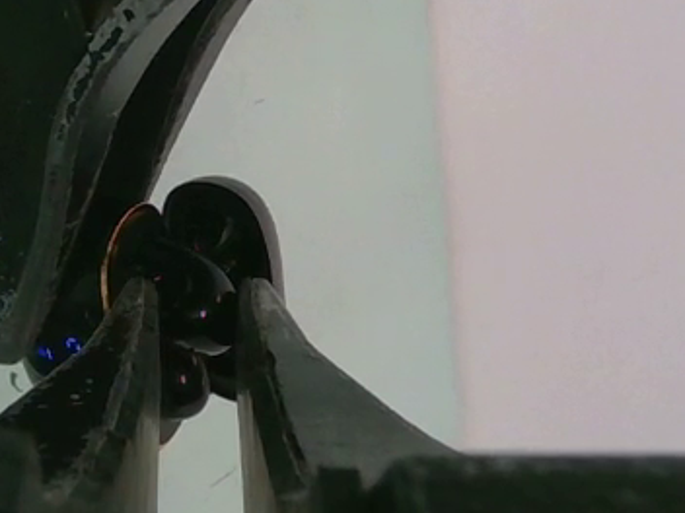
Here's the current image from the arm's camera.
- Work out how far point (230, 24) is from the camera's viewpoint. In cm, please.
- about 14.3 cm
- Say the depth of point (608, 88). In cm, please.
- about 66.5 cm
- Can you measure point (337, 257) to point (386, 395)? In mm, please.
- about 136 mm
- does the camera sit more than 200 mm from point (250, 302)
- no
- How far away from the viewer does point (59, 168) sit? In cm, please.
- about 11.4 cm
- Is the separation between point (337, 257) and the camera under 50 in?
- yes
